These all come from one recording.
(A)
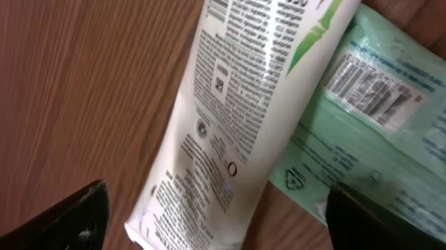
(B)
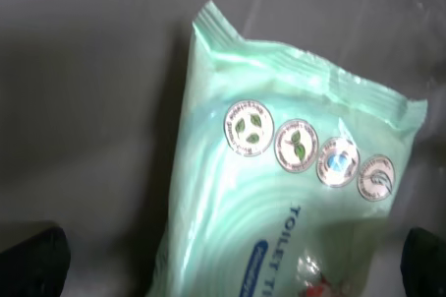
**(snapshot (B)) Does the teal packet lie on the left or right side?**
right

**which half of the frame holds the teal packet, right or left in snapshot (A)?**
right

